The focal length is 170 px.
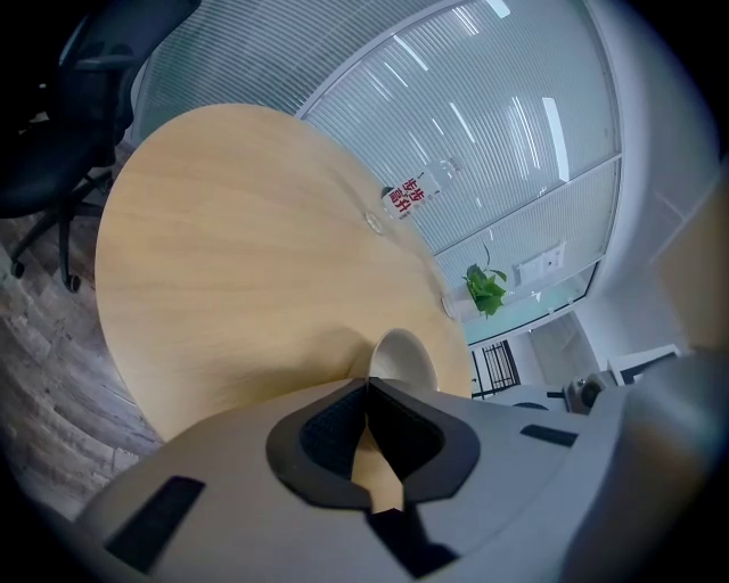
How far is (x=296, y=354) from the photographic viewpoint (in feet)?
0.423

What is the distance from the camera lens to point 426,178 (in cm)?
27.3

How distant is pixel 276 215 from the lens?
173mm

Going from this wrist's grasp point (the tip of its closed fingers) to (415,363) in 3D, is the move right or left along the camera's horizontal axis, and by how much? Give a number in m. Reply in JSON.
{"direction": "right", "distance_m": 0.050}

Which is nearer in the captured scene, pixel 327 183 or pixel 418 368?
pixel 418 368

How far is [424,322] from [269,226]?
1.098 feet

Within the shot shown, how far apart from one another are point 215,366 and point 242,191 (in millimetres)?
172

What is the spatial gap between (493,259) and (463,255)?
0.263 m

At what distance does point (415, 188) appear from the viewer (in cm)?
28.8

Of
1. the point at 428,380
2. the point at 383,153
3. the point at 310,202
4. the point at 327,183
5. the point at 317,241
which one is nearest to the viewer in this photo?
the point at 428,380

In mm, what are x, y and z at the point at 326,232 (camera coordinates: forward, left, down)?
(232, 52, -83)

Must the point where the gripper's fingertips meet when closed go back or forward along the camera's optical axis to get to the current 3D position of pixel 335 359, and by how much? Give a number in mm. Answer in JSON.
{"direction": "forward", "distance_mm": 45}

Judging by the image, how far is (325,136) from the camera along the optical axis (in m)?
0.466

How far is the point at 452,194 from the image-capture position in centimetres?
78.1

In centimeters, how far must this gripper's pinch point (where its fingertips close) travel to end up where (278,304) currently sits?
9.4

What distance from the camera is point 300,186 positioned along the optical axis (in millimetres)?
232

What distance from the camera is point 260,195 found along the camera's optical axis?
0.543ft

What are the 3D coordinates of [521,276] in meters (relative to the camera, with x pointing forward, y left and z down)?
(1.160, -1.338, -0.136)

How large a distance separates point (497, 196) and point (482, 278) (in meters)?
0.657

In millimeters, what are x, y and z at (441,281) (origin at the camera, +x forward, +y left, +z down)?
(708, -337, -45)

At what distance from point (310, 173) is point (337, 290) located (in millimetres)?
238

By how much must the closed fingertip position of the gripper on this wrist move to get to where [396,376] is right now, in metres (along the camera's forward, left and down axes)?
(0.071, -0.030, 0.042)

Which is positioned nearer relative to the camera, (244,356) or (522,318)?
(244,356)

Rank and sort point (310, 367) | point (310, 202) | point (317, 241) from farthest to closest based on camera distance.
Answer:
1. point (310, 202)
2. point (317, 241)
3. point (310, 367)

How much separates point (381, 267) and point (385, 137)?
706 mm

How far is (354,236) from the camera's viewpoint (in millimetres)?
289

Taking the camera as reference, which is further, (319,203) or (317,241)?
(319,203)
